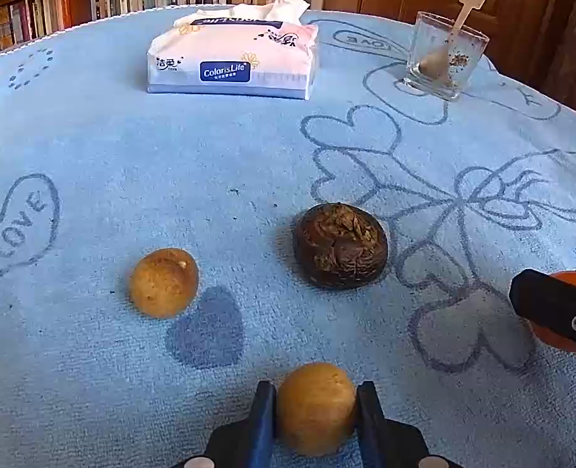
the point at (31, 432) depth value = 10.3 cm
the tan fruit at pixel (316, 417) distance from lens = 10.0 cm
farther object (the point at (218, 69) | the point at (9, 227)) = The point at (218, 69)
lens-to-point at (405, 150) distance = 24.9 cm
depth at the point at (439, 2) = 109.2 cm
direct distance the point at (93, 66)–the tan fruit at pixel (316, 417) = 37.9 cm
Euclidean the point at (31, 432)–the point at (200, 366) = 7.1 cm
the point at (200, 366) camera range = 13.1 cm
